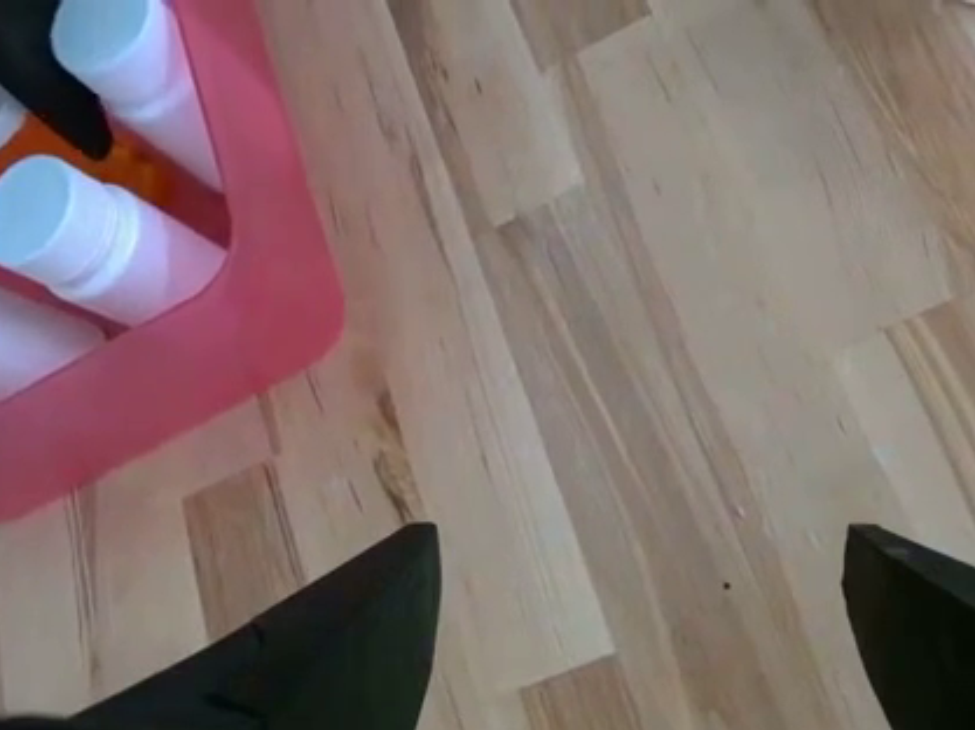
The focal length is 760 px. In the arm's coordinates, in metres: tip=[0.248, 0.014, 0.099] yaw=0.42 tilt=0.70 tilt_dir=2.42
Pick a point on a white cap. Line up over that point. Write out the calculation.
White cap: at (50, 214)
Spot straight below the gripper: (748, 589)
Error right in the image ~ -0.185 m
Error up in the image ~ 0.103 m
Image right, in the arm's axes = (cos(yaw), sin(yaw)) = (cos(0.42), sin(0.42)) = (0.913, 0.408)
Image up, in the arm's axes = (-sin(yaw), cos(yaw)) = (-0.408, 0.913)
Move = error right * image right + error up * image up = -0.185 * (0.913, 0.408) + 0.103 * (-0.408, 0.913) = (-0.211, 0.019) m
Target = tip + move = (0.248, 0.014) + (-0.211, 0.019) = (0.037, 0.033) m
Length of the move = sqrt((-0.211)**2 + 0.019**2) = 0.212 m
Already lined up (within 0.02 m)? 0.212 >= 0.02, so no
